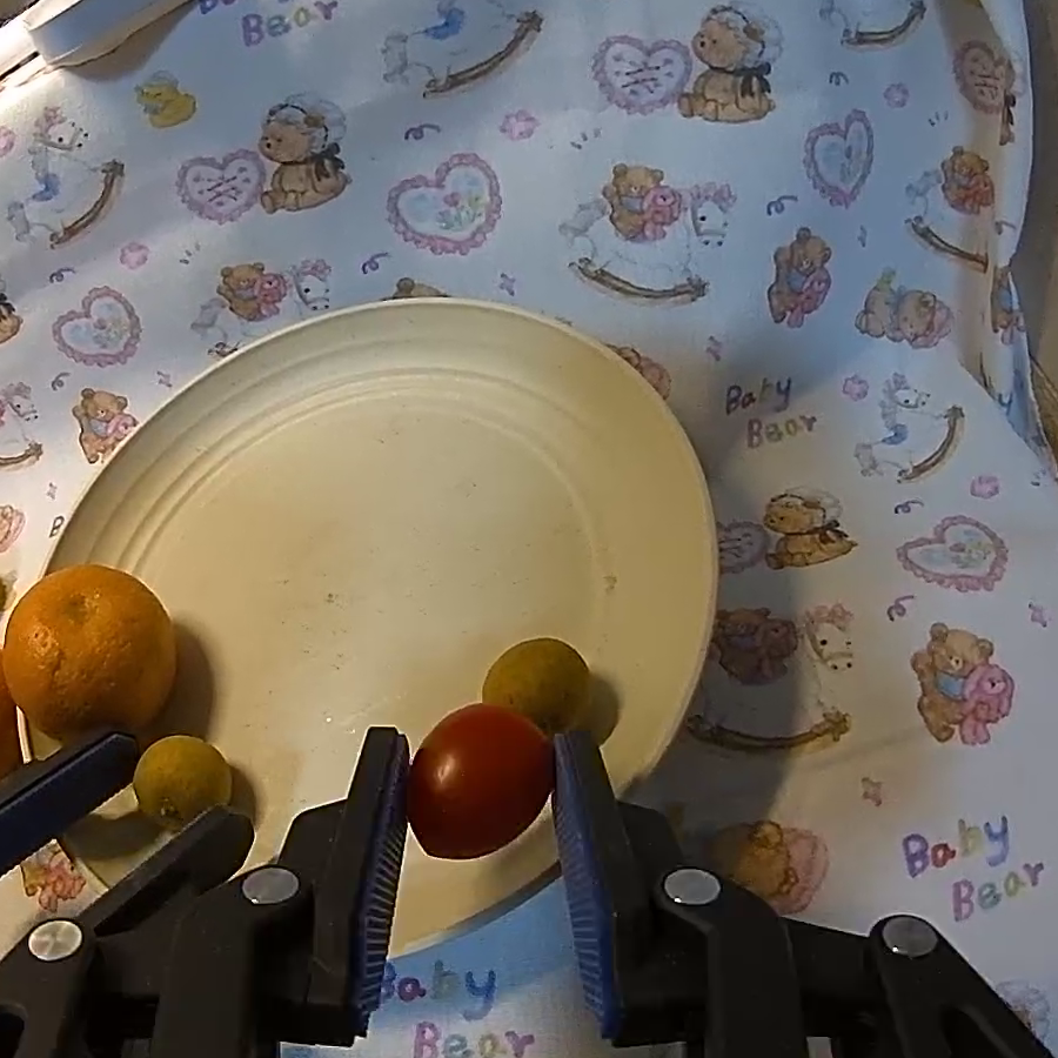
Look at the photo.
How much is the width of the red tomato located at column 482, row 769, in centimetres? My estimate is 2.7 centimetres.
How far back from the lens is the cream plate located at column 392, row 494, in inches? Around 8.1 inches.
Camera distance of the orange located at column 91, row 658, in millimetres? Depth: 157 millimetres.
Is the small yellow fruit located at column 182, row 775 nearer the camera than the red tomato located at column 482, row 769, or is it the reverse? The red tomato is closer.
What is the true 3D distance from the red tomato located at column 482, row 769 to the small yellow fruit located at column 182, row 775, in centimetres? That's roughly 8.2 centimetres.
